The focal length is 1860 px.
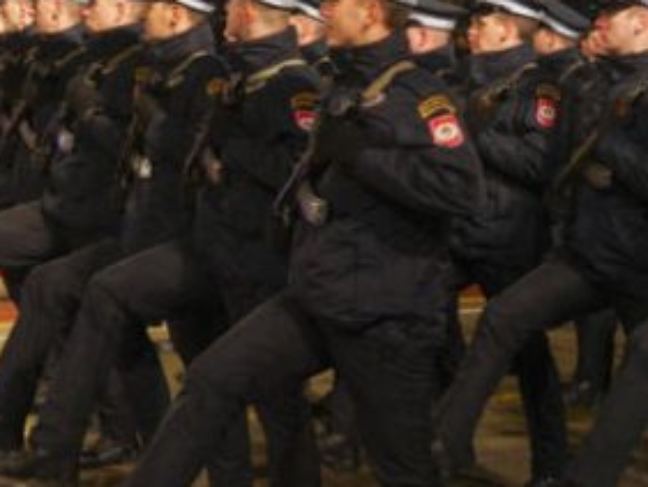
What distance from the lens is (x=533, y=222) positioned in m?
8.31

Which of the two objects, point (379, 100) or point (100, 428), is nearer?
point (379, 100)

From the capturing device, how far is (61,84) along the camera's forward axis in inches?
335

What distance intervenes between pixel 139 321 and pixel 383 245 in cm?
175

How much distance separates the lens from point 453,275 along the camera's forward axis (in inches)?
333

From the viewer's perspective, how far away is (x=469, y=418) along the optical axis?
24.5 feet

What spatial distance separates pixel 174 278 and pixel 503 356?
4.70 feet

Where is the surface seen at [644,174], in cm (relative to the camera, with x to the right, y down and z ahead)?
(120, -26, 705)

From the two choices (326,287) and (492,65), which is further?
(492,65)

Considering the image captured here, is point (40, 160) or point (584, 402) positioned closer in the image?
point (40, 160)

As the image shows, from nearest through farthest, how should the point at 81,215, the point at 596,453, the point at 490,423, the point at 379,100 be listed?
the point at 379,100 < the point at 596,453 < the point at 81,215 < the point at 490,423

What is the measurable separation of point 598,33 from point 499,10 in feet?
2.99

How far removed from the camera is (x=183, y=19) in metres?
7.17

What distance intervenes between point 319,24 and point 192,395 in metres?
2.41

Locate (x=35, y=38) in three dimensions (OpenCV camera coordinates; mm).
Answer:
(-1407, -1002, 9032)

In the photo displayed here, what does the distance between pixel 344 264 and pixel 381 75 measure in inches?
22.4

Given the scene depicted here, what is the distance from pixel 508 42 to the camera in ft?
27.7

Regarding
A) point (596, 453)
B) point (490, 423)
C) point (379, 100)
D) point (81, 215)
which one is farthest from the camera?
point (490, 423)

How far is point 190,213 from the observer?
23.0 ft

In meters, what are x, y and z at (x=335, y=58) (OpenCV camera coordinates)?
(0.03, -0.56, 5.65)

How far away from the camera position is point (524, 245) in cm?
830

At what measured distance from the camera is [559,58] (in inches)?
322

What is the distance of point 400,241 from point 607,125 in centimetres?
195
